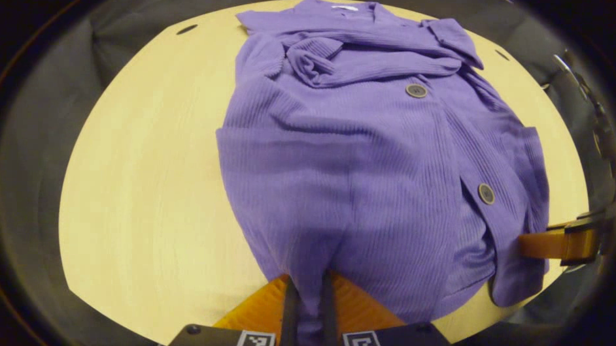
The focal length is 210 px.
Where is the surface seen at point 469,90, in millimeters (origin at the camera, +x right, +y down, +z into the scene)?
(209, -130, 193)

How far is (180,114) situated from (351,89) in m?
0.187

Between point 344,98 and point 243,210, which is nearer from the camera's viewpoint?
point 243,210

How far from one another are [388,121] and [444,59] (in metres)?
0.168

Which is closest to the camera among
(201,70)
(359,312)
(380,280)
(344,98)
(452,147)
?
(359,312)

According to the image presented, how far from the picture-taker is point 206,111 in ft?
0.645

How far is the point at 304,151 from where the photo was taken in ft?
0.477

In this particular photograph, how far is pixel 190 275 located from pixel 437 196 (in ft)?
0.678

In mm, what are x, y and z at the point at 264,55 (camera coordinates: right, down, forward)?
(-46, -146, 189)

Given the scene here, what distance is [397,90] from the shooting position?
0.181m

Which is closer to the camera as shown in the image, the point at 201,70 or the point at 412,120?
the point at 412,120

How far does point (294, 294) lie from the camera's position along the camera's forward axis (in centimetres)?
10.3

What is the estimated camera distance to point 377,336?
0.179 feet

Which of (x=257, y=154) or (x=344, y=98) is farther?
(x=344, y=98)

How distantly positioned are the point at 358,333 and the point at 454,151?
0.167m

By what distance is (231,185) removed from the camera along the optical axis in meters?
0.143

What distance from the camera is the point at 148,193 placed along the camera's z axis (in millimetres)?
162

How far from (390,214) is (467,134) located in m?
0.123

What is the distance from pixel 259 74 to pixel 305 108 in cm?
5.7

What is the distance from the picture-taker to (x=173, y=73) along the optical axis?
0.242 metres

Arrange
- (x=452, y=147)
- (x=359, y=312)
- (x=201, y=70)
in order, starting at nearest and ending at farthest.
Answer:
1. (x=359, y=312)
2. (x=452, y=147)
3. (x=201, y=70)

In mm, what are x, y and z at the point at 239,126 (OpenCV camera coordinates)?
(-53, -42, 154)

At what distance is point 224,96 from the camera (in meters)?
0.203
